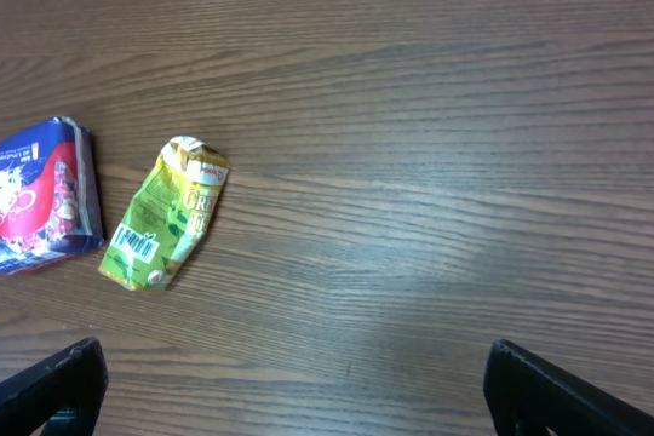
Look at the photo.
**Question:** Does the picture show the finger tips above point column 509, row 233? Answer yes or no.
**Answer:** No.

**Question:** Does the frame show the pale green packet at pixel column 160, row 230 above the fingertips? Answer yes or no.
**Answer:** Yes.

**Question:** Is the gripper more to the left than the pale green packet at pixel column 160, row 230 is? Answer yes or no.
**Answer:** No.

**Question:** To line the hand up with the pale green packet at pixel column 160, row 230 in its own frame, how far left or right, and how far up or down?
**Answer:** Left by 11.2 centimetres / down by 7.6 centimetres.

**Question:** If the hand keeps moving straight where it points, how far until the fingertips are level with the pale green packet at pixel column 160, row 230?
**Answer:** 22.1 centimetres.

